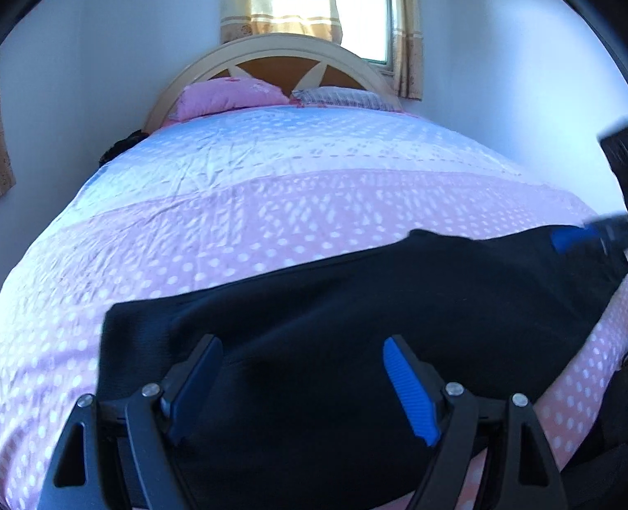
pixel (x=312, y=278) vs pixel (x=423, y=104), which is further away
(A) pixel (x=423, y=104)
(B) pixel (x=312, y=278)

(A) pixel (x=423, y=104)

pixel (x=373, y=448) vs pixel (x=297, y=190), which is further away
(A) pixel (x=373, y=448)
(B) pixel (x=297, y=190)

(B) pixel (x=297, y=190)

pixel (x=147, y=268) vs pixel (x=323, y=371), which is further away
(A) pixel (x=323, y=371)
(B) pixel (x=147, y=268)

(B) pixel (x=147, y=268)

How far is pixel (x=310, y=267) from where the picture was taken?
(A) 0.39 m
(B) 0.18 m

(B) 0.18 m

how far pixel (x=423, y=104) from pixel (x=312, y=278)
(A) 2.35 m
(B) 1.67 m

(A) 2.35 m

